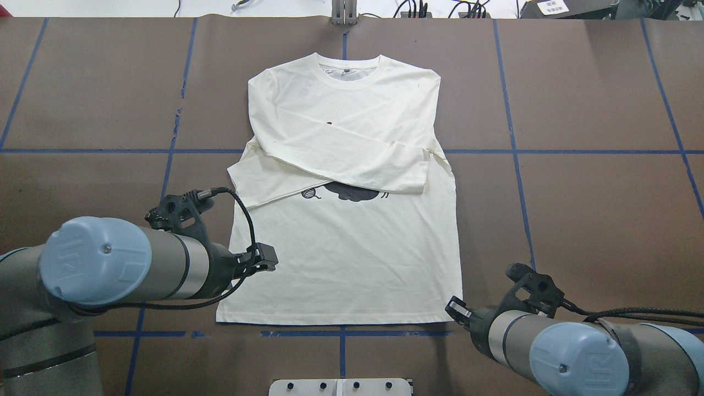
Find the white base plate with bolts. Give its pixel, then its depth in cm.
(373, 386), 71.0 cm
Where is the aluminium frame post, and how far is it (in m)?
(344, 12), 0.989 m
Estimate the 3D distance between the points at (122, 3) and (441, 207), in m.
1.169
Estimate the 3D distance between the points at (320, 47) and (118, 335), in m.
0.807
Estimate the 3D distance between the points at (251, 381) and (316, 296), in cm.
19.5
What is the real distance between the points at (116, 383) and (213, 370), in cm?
17.6
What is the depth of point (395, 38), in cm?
102.2
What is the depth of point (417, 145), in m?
0.894
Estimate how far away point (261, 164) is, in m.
0.883
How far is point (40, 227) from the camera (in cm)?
82.4
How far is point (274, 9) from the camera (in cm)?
119.4
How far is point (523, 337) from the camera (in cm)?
43.1
